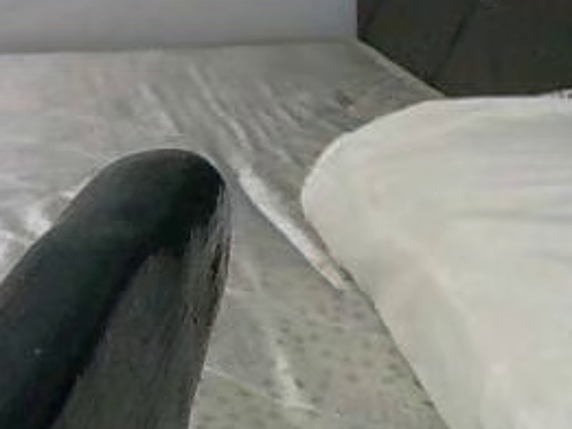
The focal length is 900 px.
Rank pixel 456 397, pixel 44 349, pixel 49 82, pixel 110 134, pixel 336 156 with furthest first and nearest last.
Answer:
pixel 49 82 → pixel 110 134 → pixel 336 156 → pixel 456 397 → pixel 44 349

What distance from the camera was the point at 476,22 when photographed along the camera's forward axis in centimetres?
105.8

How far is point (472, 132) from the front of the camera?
631 millimetres

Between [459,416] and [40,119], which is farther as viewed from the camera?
[40,119]

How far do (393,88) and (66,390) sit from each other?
1.144m

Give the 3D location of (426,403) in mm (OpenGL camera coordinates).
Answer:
(90, -121, -571)

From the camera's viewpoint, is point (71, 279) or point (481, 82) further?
point (481, 82)

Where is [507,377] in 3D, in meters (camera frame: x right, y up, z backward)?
(0.107, -0.079, -0.427)

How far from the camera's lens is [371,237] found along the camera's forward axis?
0.619 metres

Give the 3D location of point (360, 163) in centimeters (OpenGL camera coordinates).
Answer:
(5.9, 4.0, -69.9)

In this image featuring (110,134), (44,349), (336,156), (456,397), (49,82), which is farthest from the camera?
(49,82)

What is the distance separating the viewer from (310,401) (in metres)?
0.574

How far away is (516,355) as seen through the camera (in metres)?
0.427

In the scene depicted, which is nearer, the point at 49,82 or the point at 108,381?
the point at 108,381

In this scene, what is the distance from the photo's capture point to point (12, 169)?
0.925 m

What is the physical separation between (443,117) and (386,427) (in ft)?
0.817

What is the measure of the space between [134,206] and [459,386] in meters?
0.419

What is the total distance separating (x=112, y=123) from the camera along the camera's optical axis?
3.457 ft

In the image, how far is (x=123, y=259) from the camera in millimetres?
80

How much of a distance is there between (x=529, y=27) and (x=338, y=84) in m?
0.326

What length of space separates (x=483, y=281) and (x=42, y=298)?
0.424 meters

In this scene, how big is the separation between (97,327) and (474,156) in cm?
54.2

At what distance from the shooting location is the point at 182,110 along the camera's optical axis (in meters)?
1.100
